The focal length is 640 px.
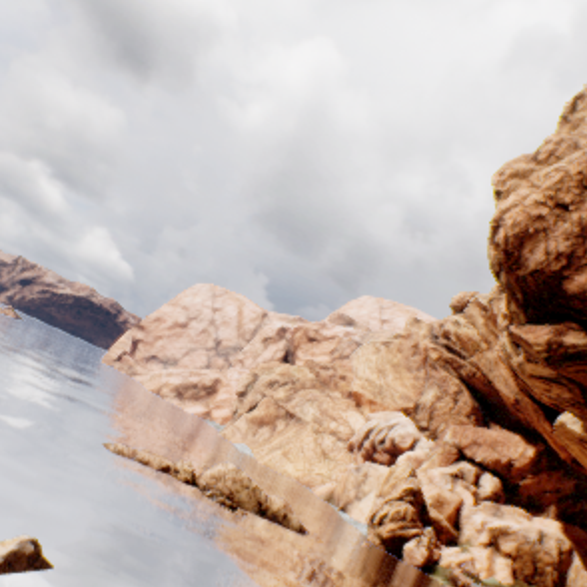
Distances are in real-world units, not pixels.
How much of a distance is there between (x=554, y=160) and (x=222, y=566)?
3251 cm

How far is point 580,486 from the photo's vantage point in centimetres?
7702

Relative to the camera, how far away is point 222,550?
34.7 metres

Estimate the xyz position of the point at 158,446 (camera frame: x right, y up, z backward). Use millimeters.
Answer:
(-13175, -14707, -59148)

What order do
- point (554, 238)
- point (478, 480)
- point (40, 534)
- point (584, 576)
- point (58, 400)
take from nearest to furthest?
point (40, 534) < point (554, 238) < point (58, 400) < point (584, 576) < point (478, 480)

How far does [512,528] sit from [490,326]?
24.1 metres

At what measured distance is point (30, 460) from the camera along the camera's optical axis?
3348 cm

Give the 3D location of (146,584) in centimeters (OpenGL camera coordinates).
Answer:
(-598, -1166, -2456)

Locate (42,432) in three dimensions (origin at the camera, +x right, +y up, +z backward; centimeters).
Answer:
(-1739, -964, -4154)

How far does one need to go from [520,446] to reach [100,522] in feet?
187

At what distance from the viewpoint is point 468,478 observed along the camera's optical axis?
7143cm

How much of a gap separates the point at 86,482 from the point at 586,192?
32908 millimetres

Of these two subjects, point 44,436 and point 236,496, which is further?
point 236,496

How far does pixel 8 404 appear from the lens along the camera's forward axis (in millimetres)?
45261

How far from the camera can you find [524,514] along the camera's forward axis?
6952 centimetres

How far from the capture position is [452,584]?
58817 millimetres

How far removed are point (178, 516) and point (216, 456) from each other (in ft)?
113

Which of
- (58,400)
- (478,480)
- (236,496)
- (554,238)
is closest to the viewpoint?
(554,238)

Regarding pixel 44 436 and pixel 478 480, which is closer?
pixel 44 436

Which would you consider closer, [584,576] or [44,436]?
[44,436]

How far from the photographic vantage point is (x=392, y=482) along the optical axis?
6583 centimetres

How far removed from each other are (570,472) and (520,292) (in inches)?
1692

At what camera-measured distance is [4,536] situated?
22105mm
